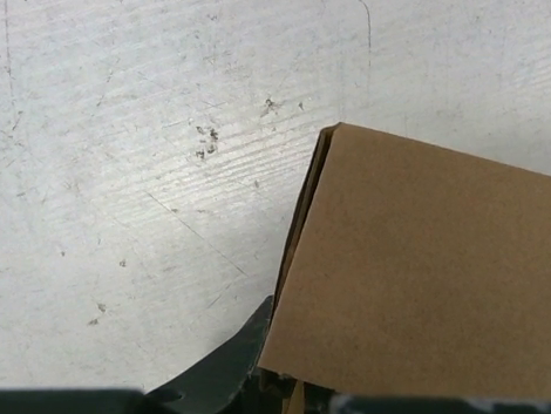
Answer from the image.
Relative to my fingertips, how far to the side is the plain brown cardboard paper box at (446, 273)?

Just about 2.9 centimeters to the right.

